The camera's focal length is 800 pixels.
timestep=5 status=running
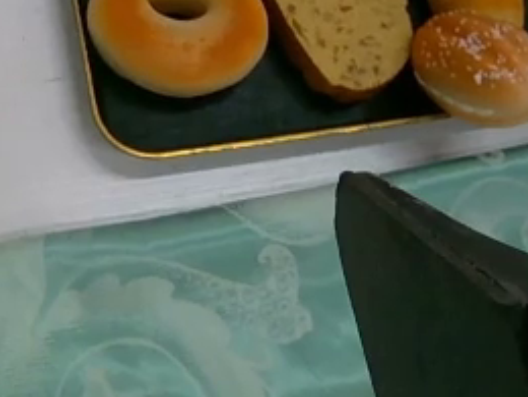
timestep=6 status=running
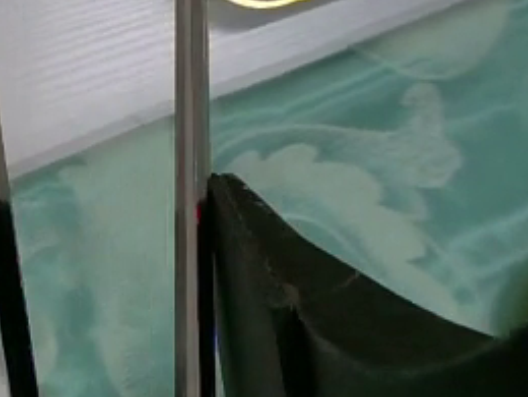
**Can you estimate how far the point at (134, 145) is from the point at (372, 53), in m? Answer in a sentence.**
The 3D distance between the point at (372, 53) and the point at (134, 145) comes to 0.117 m.

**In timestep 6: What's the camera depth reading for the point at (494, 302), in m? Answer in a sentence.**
The point at (494, 302) is at a depth of 0.393 m.

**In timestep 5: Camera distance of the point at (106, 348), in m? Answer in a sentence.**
From the lens, the point at (106, 348) is about 0.392 m away.

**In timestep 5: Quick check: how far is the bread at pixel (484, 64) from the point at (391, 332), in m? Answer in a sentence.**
A straight line from the bread at pixel (484, 64) to the point at (391, 332) would be 0.317 m long.

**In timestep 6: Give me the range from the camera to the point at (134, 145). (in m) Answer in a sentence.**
The point at (134, 145) has a depth from the camera of 0.328 m.

